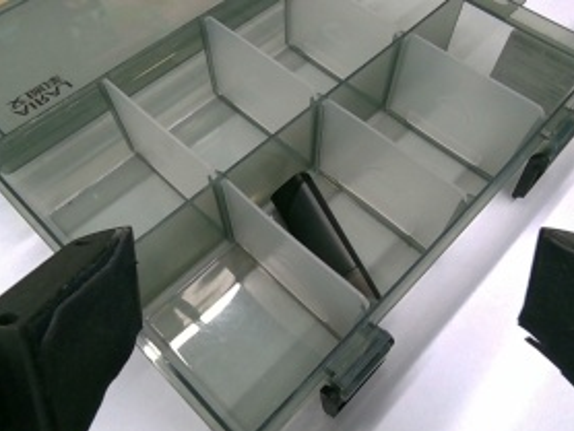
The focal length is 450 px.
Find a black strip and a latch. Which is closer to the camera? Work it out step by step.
Black strip: at (314, 225), depth ≈ 16.8 cm
Latch: at (358, 363), depth ≈ 12.5 cm
Comparison: 12.5 < 16.8
Closer: latch
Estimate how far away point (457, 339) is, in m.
0.162
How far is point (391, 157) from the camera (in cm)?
15.2
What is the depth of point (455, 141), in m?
0.193
